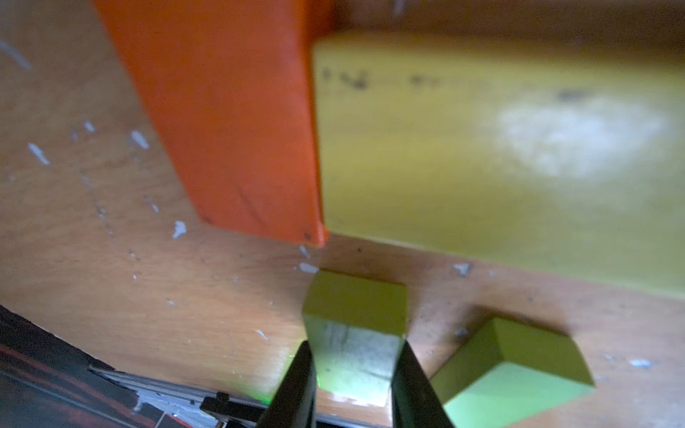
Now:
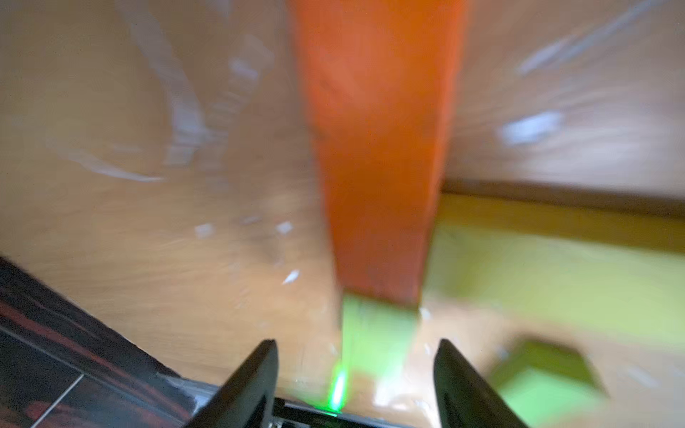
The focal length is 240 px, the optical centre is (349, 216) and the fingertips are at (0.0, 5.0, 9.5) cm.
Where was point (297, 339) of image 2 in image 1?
[219, 322]
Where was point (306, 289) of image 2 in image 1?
[203, 251]
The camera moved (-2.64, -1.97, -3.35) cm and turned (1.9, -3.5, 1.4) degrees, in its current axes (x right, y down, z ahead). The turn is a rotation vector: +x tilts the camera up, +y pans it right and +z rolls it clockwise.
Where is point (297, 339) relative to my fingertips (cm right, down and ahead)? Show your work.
In image 1: (219, 322)
Lens distortion: small
Corrected for the turn = (219, 322) rotated by (-1.9, 3.5, -1.4) degrees = (238, 331)
Disparity in x = 238 - 297 = -59 px
Pixels from centre = 238 - 349 = -111 px
Depth = (focal length × move right - pixels from centre × move ahead) / disparity = (240 × (-2.64) - (-111) × (-3.35)) / (-59) = (-633.6 - 371.85) / (-59) = -1005.45 / (-59) = 17.0 cm
Right of the camera ≈ -3.8 cm
Down from the camera ≈ 8.2 cm
From the fingertips = (right, down, depth) - fingertips = (-3.8, 8.2, 17.0) - (0.0, 5.0, 9.5) = (-3.8, 3.2, 7.5) cm
Would the fingertips close on that exact spot? no
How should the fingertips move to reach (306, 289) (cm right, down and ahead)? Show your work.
In image 1: (203, 251)
Lens distortion: small
Corrected for the turn = (203, 251) rotated by (-1.9, 3.5, -1.4) degrees = (223, 261)
Disparity in x = 223 - 306 = -83 px
Pixels from centre = 223 - 349 = -126 px
Depth = (focal length × move right - pixels from centre × move ahead) / disparity = (240 × (-2.64) - (-126) × (-3.35)) / (-83) = (-633.6 - 422.1) / (-83) = -1055.7 / (-83) = 12.7 cm
Right of the camera ≈ -2.3 cm
Down from the camera ≈ 3.6 cm
From the fingertips = (right, down, depth) - fingertips = (-2.3, 3.6, 12.7) - (0.0, 5.0, 9.5) = (-2.3, -1.4, 3.2) cm
Would the fingertips close on that exact spot? no
